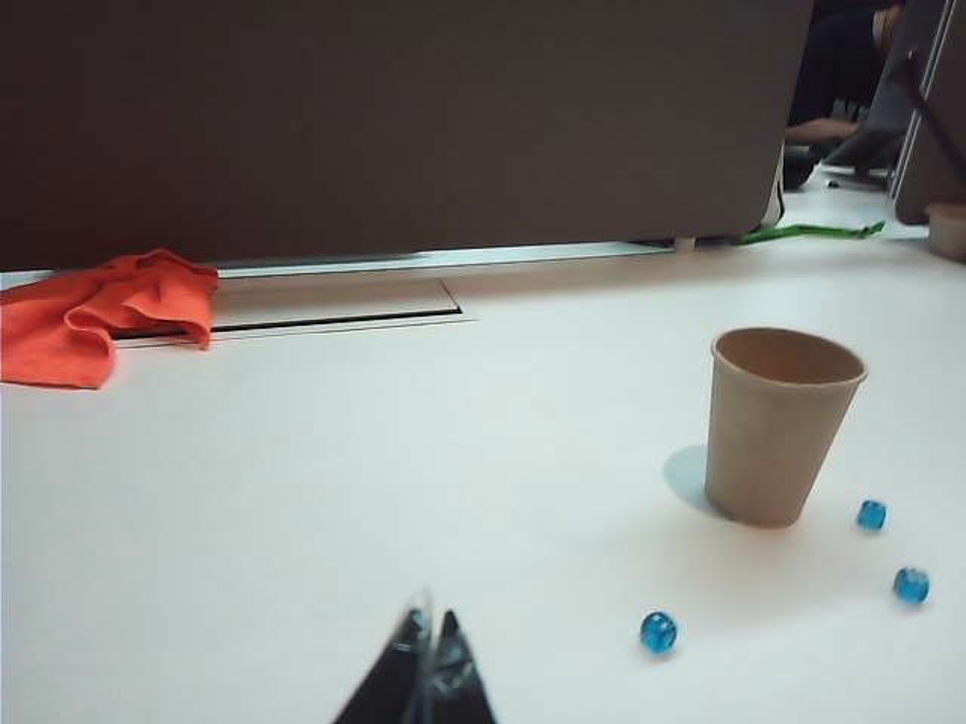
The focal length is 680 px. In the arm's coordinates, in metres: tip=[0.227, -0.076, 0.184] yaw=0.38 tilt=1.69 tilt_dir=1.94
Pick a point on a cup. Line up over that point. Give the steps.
Cup: pixel (773, 429)
Going straight down, the gripper lands: below the image
Offset right in the image ~ 0.143 m
Offset up in the image ~ 0.227 m
Image right, in the arm's axes = (cos(yaw), sin(yaw)) = (cos(0.38), sin(0.38)) = (0.929, 0.371)
Image up, in the arm's axes = (-sin(yaw), cos(yaw)) = (-0.371, 0.929)
Move = offset right * image right + offset up * image up = 0.143 * (0.929, 0.371) + 0.227 * (-0.371, 0.929) = (0.049, 0.264) m
Goal = tip + move = (0.227, -0.076) + (0.049, 0.264) = (0.276, 0.188) m
Length of the move = sqrt(0.049**2 + 0.264**2) = 0.269 m
Lined up before moving (within 0.02 m)? 0.269 >= 0.02, so no
